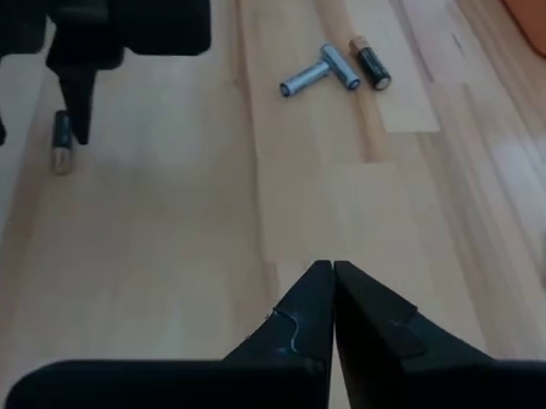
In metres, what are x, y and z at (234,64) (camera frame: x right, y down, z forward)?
(-0.028, -0.103, 0.295)

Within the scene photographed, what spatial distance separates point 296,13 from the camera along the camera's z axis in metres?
0.334

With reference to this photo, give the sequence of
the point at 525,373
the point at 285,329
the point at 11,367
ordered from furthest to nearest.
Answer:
the point at 11,367 > the point at 285,329 > the point at 525,373

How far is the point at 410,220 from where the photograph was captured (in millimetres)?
238

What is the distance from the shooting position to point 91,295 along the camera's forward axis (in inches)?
7.92

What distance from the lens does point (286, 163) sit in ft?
0.829

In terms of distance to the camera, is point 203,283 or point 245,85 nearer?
point 203,283

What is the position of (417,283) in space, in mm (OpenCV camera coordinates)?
(81, 44, 217)

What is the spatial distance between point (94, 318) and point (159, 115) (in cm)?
13.4

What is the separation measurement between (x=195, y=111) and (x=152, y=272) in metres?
0.115

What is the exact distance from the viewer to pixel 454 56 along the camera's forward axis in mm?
324

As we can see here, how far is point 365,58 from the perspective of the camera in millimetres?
295

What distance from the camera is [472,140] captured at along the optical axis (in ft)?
0.907

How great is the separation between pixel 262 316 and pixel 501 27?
13.43 inches

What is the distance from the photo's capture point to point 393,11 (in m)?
0.349

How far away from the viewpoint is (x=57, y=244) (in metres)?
0.213

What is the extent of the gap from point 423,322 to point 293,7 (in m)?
0.329

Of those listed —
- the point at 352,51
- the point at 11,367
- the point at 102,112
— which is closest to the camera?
the point at 11,367

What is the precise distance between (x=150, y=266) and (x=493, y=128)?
0.255m

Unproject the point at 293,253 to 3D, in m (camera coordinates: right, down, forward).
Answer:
(0.012, 0.027, 0.221)

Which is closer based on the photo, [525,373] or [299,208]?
[525,373]

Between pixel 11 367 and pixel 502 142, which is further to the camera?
pixel 502 142

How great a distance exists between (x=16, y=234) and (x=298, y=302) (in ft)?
0.645
